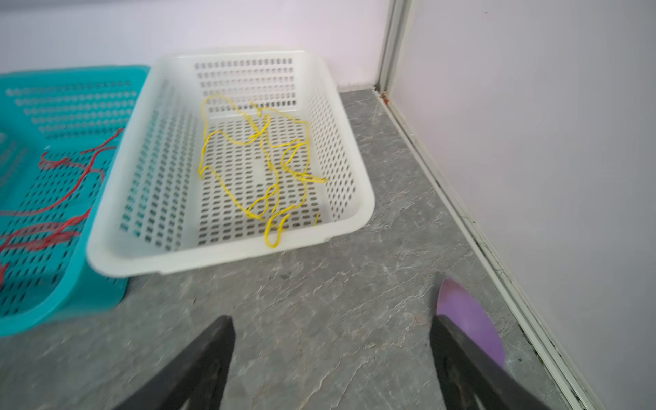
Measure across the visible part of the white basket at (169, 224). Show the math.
Actual size ≈ 26.4 cm
Edges: (109, 176), (350, 129)
Size in the image = √((350 − 109)² + (176 − 129)²) = 246 px
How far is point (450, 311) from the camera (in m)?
0.270
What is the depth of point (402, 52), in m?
0.476
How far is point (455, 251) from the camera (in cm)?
32.5
